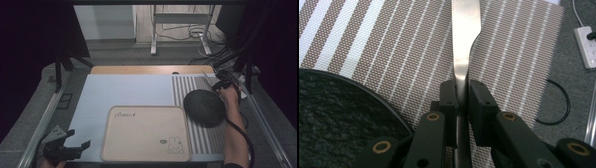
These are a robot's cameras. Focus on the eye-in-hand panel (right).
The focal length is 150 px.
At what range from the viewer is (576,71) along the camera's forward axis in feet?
1.684

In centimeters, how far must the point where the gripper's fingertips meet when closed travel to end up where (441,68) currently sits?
2.8

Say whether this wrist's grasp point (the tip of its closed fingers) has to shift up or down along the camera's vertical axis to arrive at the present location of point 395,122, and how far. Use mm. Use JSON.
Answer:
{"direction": "down", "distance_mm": 20}

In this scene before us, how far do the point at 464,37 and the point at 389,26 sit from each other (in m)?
0.074

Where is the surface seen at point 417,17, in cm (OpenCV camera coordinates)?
(-2.6, -5.9, 13.4)

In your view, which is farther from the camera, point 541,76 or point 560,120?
point 560,120

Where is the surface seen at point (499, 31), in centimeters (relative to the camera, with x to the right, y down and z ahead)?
(4.5, -4.5, 13.2)

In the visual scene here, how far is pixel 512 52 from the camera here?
129 mm

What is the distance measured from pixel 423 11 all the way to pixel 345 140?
119 mm

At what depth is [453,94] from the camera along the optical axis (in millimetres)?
85

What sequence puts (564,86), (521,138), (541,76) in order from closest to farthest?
1. (521,138)
2. (541,76)
3. (564,86)

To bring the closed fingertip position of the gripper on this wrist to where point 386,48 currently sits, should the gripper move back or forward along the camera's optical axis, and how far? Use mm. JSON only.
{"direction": "forward", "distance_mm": 18}

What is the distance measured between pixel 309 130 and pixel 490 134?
12.2cm

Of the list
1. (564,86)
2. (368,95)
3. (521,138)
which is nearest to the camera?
(521,138)

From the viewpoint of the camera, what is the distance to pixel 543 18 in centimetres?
13.3

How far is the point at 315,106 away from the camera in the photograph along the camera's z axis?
0.343ft

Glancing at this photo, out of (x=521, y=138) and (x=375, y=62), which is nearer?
(x=521, y=138)

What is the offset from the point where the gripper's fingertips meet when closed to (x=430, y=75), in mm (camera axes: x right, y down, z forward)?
(-23, -14, 14)

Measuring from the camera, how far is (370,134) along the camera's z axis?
107 mm

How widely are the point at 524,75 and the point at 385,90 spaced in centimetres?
11.6

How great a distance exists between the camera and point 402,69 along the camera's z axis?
127mm

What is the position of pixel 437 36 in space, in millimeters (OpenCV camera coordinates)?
(-9, -41, 131)

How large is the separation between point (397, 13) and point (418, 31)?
25 millimetres

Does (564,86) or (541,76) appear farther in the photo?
(564,86)

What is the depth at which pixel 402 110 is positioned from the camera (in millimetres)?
123

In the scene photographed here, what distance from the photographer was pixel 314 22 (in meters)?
0.134
